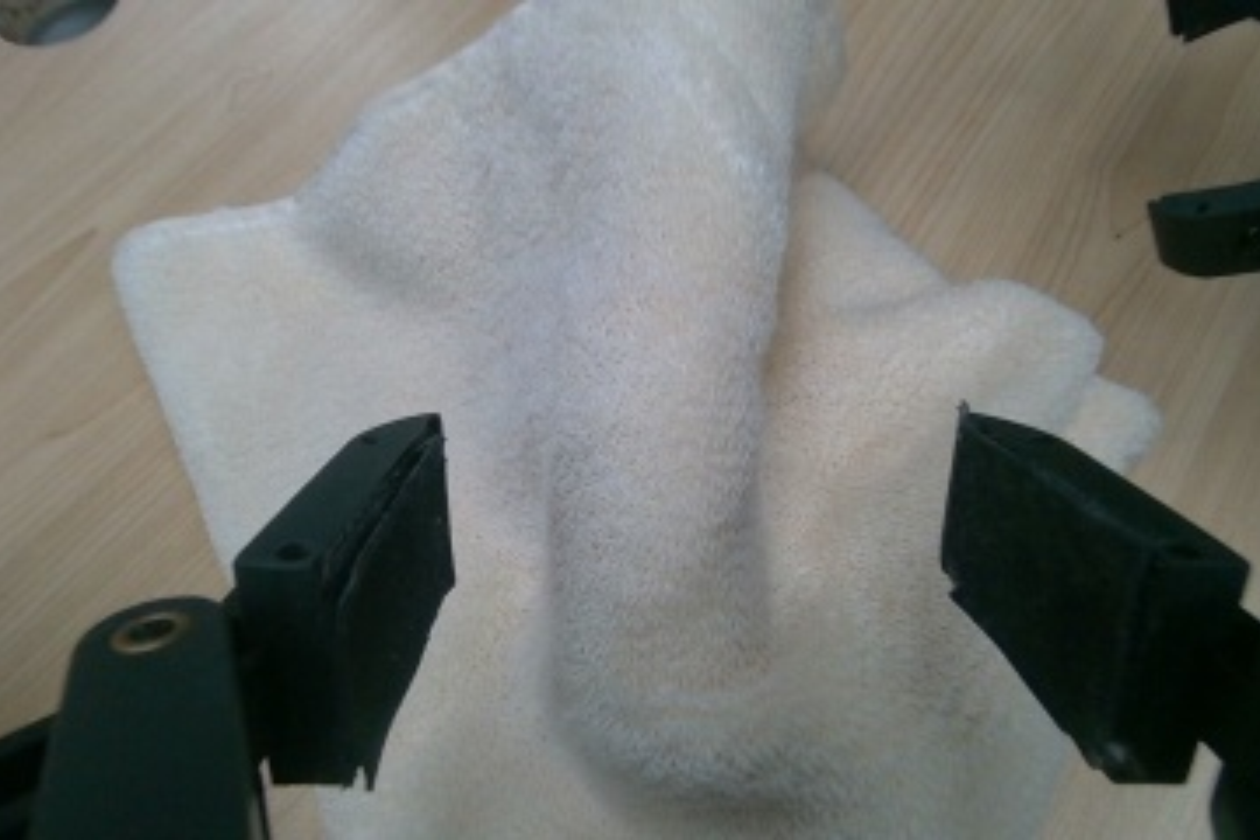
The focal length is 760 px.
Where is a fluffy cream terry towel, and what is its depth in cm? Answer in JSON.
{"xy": [607, 243], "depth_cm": 15.4}
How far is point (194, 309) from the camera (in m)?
0.218
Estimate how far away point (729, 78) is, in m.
0.152
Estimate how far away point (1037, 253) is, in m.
0.239
